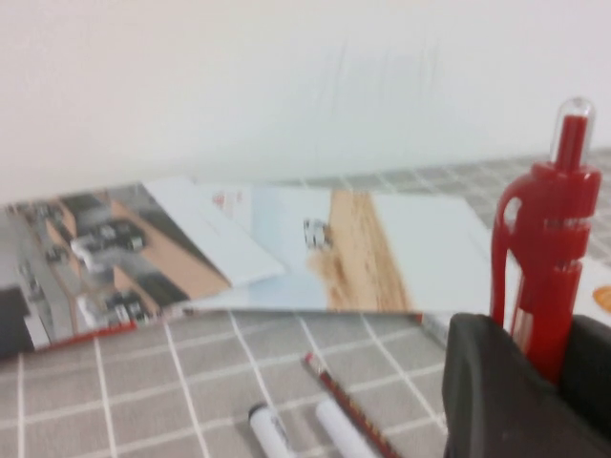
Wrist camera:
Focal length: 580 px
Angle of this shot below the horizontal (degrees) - 33°
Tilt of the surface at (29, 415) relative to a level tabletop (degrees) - 0°
